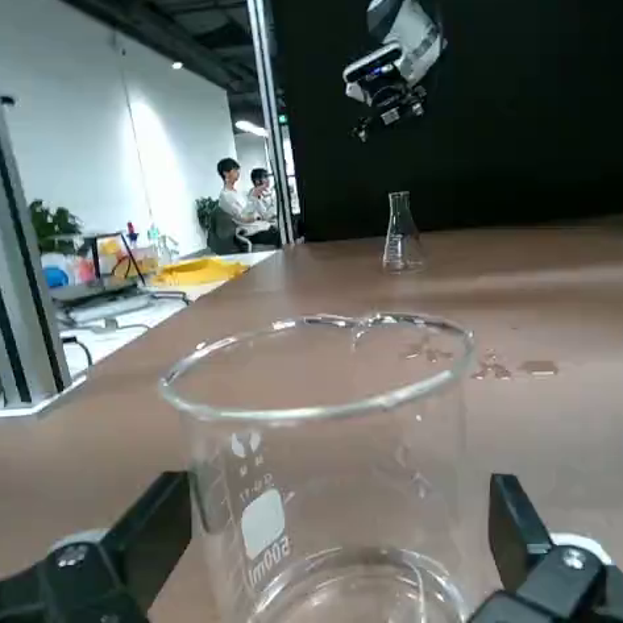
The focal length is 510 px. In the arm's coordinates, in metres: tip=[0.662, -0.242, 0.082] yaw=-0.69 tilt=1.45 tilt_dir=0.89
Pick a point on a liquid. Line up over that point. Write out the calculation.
Liquid: pixel (361, 584)
Spot straight below the gripper: (344, 479)
Gap right in the picture ≈ 0.000 m
Gap up in the picture ≈ 0.003 m
Picture right, in the arm's axes = (cos(yaw), sin(yaw)) = (cos(-0.69), sin(-0.69)) = (0.771, -0.637)
Picture up, in the arm's axes = (-sin(yaw), cos(yaw)) = (0.637, 0.771)
Move = gap right × picture right + gap up × picture up = 0.000 × (0.771, -0.637) + 0.003 × (0.637, 0.771) = (0.002, 0.002) m
Goal = tip + move = (0.662, -0.242) + (0.002, 0.002) = (0.664, -0.240) m
Length of the move = √(0.002² + 0.002²) = 0.003 m
Lined up before the move (within 0.02 m)? 0.003 < 0.02, so yes
